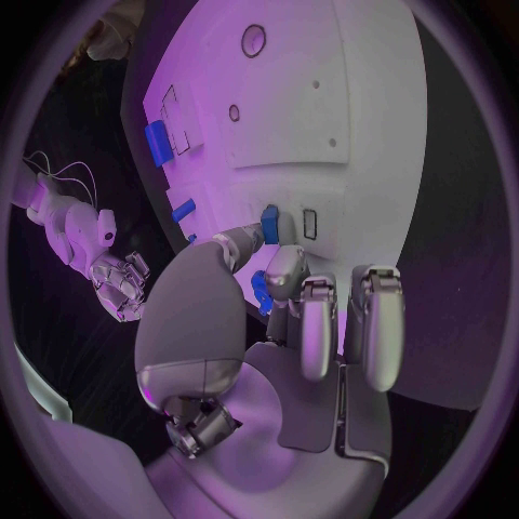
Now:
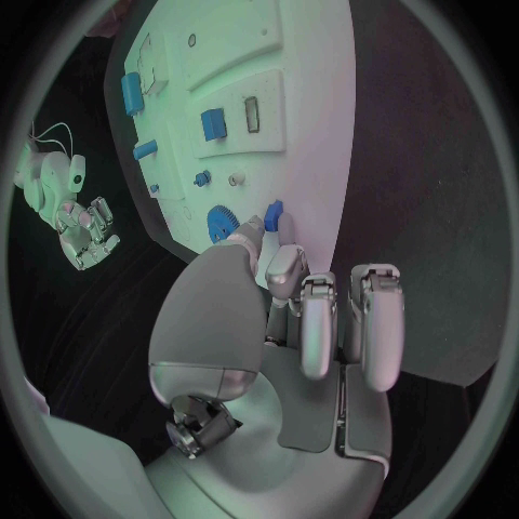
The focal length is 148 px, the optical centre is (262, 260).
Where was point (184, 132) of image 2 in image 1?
[228, 205]
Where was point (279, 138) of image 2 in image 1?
[334, 252]
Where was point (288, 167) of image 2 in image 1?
[338, 272]
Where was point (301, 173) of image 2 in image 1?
[348, 279]
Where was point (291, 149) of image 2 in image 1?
[343, 261]
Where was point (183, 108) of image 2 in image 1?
[226, 183]
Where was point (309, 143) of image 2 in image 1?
[361, 261]
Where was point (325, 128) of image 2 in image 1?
[378, 253]
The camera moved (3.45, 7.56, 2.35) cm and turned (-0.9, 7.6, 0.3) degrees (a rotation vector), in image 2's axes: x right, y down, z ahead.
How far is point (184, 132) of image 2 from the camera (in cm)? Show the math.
Match in image 1: (228, 205)
Lens distortion: too large to triangulate
Estimated depth ≈ 15.0 cm
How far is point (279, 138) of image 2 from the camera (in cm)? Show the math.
Match in image 1: (334, 252)
Lens distortion: too large to triangulate
Estimated depth ≈ 11.1 cm
